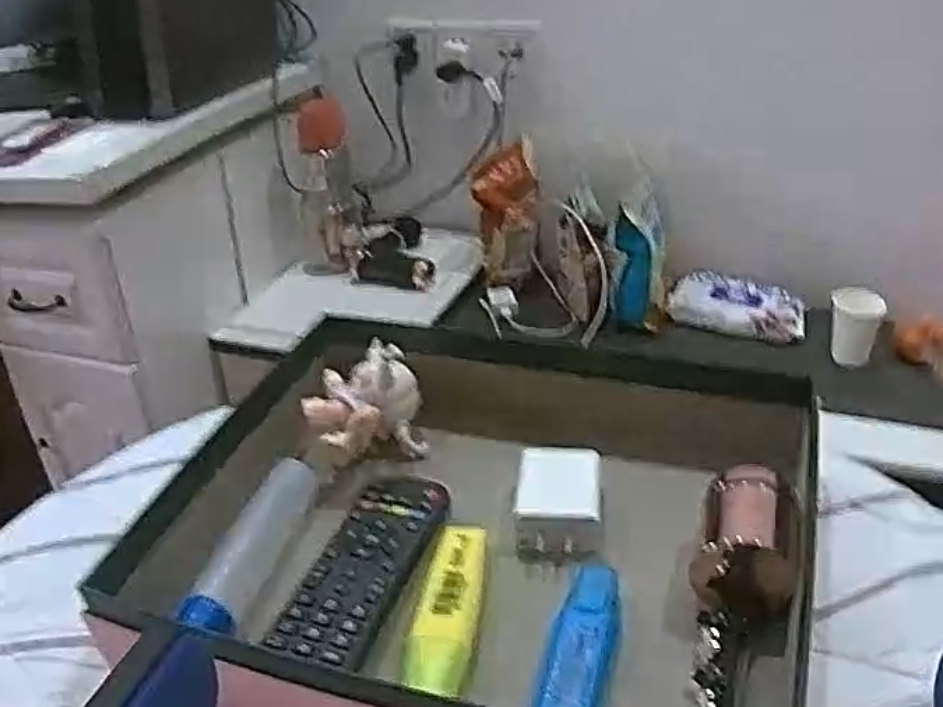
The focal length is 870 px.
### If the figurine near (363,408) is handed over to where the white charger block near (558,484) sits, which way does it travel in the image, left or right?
right

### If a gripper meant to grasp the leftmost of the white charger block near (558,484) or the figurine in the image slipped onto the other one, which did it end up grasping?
the white charger block

